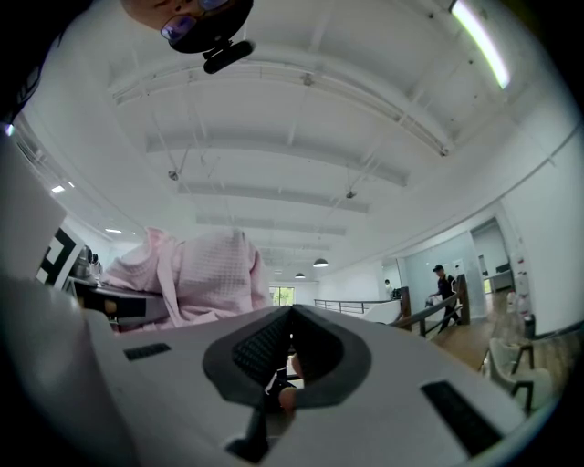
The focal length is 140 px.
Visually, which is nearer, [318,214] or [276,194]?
[276,194]

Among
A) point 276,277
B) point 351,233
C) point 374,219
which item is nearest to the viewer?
point 374,219

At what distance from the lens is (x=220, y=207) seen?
378.3cm

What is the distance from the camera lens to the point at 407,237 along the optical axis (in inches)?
105.34

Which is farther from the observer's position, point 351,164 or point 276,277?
point 276,277

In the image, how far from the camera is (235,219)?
173.65 inches

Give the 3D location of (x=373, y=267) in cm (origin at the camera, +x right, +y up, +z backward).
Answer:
(249.1, -101.0, -383.0)

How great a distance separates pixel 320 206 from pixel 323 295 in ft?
14.814

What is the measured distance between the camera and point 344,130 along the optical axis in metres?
1.839

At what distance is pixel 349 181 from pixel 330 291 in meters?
4.735

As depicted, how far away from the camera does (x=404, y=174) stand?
2492mm

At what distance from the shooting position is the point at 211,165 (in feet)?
8.060

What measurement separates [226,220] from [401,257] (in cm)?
618.5

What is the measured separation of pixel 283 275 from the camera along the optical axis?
652.9 centimetres

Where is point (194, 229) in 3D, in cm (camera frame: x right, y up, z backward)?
(-357.6, 20.8, -437.9)

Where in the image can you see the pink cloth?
(197, 275)

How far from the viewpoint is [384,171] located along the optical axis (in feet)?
8.248

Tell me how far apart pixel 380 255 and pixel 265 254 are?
175.91 inches
